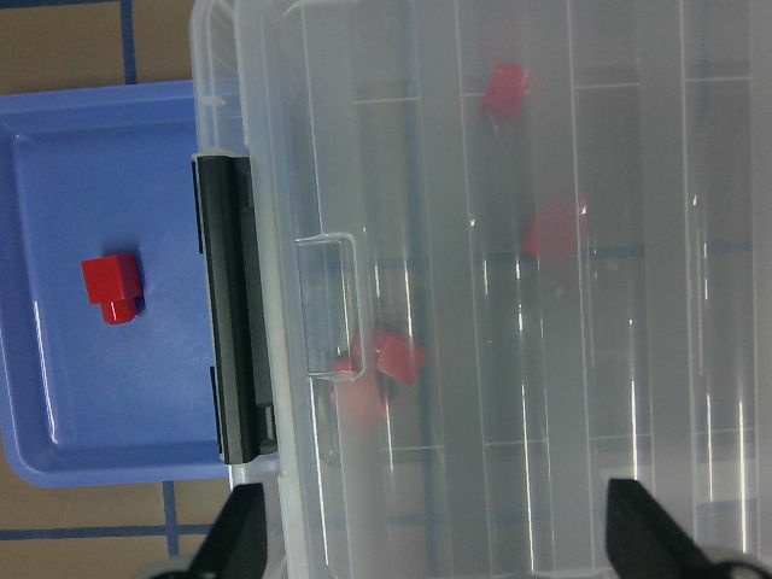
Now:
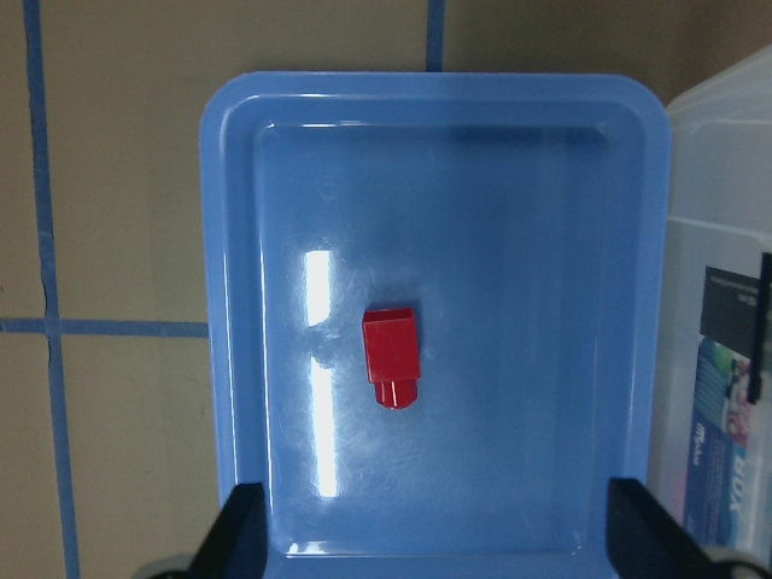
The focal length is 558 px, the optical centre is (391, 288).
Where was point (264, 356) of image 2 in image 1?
[34, 295]
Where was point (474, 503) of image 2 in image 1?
[192, 398]
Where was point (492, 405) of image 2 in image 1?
[196, 323]
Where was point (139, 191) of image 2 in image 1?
out of view
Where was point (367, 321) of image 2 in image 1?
[89, 262]
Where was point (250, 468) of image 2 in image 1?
[24, 375]
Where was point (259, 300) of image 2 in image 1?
[28, 256]
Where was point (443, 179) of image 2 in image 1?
[142, 163]
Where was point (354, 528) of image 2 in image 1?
[107, 422]
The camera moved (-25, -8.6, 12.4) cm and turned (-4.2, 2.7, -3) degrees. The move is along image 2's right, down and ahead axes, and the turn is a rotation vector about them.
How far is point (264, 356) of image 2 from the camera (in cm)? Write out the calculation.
Match in image 1: (34, 295)
Lens distortion: small
With the camera's turn undone = (34, 295) rotated by (4.2, -2.7, 3) degrees = (-4, 234)
Parallax in x = -4 - 264 = -268 px
Pixels from centre = -4 - 391 = -395 px
Depth = (focal length × move right - pixels from centre × move ahead) / parallax = (558 × (-25) - (-395) × 12.4) / (-268) = (-13950 - (-4898)) / (-268) = -9052 / (-268) = 33.8 cm
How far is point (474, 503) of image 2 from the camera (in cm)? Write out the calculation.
Match in image 1: (192, 398)
Lens distortion: small
With the camera's turn undone = (192, 398) rotated by (4.2, -2.7, 3) degrees = (160, 346)
Parallax in x = 160 - 474 = -314 px
Pixels from centre = 160 - 391 = -231 px
Depth = (focal length × move right - pixels from centre × move ahead) / parallax = (558 × (-25) - (-231) × 12.4) / (-314) = (-13950 - (-2864.4)) / (-314) = -11085.6 / (-314) = 35.3 cm
